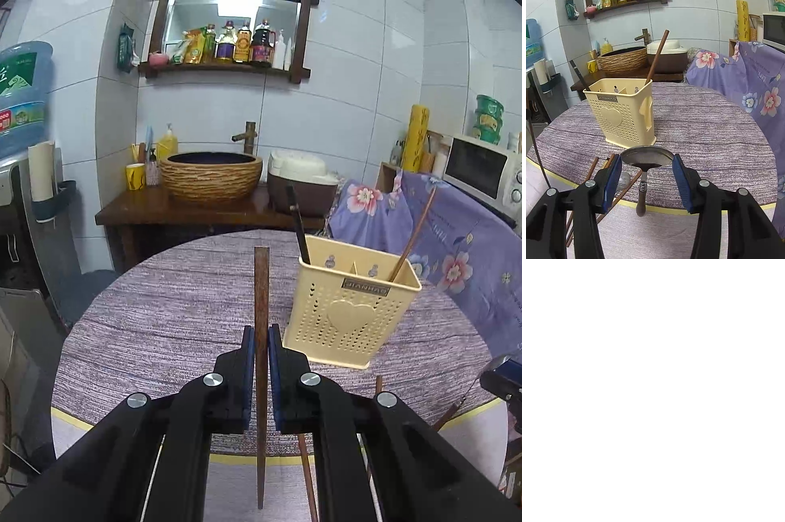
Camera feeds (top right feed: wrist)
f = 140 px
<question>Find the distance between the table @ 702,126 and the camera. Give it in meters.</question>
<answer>I'd estimate 0.366 m.</answer>
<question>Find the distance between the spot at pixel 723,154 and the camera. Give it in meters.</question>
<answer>I'd estimate 0.281 m.</answer>
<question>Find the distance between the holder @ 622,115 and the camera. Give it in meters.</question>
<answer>I'd estimate 0.253 m.</answer>
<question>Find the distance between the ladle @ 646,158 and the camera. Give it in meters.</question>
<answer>I'd estimate 0.122 m.</answer>
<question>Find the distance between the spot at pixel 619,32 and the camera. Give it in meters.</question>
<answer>I'd estimate 0.950 m.</answer>
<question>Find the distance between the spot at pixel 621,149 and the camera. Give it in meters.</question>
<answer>I'd estimate 0.333 m.</answer>
